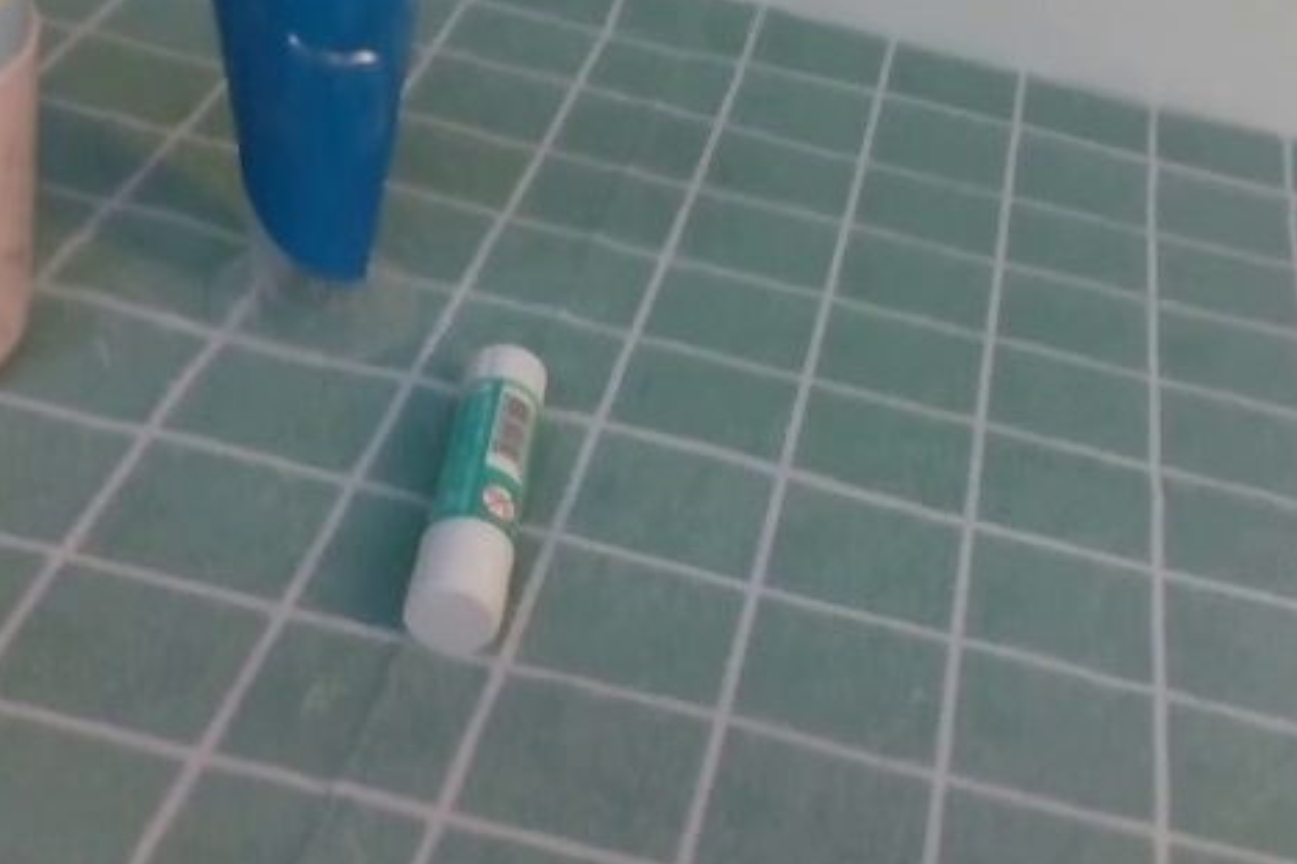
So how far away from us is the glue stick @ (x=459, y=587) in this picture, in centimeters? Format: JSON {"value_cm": 35.1}
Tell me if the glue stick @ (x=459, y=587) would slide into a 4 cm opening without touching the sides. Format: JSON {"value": true}
